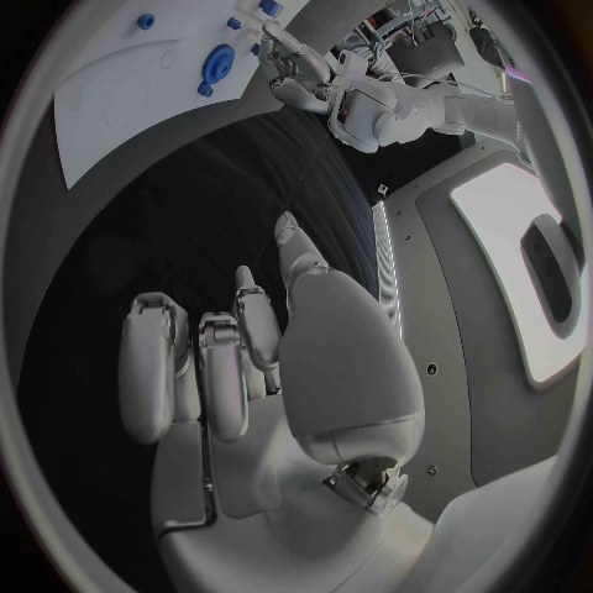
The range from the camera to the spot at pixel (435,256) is 1.40 metres.
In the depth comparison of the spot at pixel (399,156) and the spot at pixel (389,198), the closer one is the spot at pixel (399,156).
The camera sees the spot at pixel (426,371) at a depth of 1.04 metres.
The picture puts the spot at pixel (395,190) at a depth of 2.49 metres.
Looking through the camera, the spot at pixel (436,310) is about 1.18 metres away.
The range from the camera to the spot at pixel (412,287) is 1.49 metres.
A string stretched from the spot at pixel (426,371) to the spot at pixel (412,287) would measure 0.74 metres.
